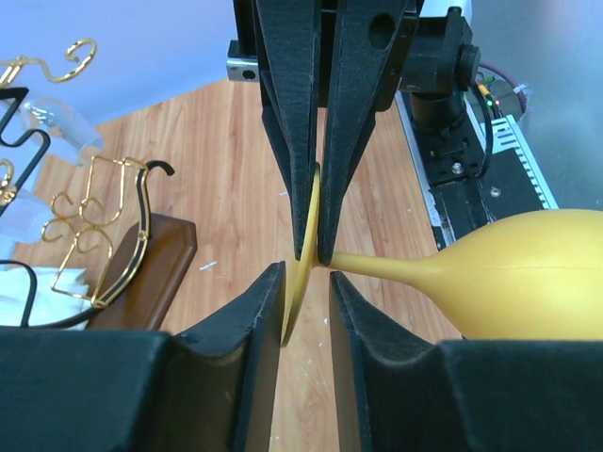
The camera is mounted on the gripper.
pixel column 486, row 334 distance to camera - 5.6 inches.
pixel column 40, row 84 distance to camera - 28.5 inches.
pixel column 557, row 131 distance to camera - 16.6 inches.
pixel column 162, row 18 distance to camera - 24.9 inches.
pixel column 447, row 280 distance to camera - 5.7 inches.
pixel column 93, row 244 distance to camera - 23.5 inches.
